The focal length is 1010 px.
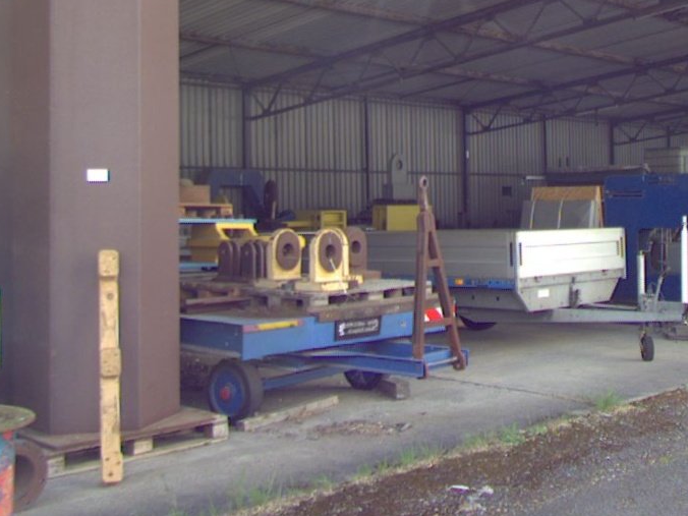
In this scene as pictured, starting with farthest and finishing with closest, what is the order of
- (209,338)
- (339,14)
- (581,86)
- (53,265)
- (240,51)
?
(581,86) > (240,51) > (339,14) > (209,338) > (53,265)

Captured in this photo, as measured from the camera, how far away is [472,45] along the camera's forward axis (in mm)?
21094

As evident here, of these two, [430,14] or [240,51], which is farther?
[240,51]

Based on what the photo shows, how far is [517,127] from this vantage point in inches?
1160

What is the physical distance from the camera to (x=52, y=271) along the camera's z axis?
5.71 meters

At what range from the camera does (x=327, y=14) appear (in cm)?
1783

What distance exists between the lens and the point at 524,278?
29.6 feet

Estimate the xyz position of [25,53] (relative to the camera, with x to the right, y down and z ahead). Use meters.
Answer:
(-1.80, -1.12, 5.83)

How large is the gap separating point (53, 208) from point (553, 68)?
20.3 metres

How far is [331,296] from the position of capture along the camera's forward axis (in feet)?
24.0

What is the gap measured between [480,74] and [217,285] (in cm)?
1727

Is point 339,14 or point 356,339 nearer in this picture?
point 356,339

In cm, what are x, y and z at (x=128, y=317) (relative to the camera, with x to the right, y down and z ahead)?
(-119, 31, 577)

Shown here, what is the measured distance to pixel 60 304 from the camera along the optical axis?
571cm

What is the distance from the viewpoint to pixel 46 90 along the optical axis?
18.7 ft

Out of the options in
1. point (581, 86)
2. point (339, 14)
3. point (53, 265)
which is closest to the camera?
point (53, 265)

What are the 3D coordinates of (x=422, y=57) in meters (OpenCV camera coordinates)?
(1.76, -4.26, 21.97)

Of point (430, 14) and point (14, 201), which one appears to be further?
point (430, 14)

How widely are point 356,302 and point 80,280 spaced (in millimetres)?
1961

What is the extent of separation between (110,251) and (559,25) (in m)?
16.0

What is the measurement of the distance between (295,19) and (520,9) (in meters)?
4.22

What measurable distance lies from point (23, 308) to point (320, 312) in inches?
70.7

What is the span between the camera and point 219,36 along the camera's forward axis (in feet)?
61.2
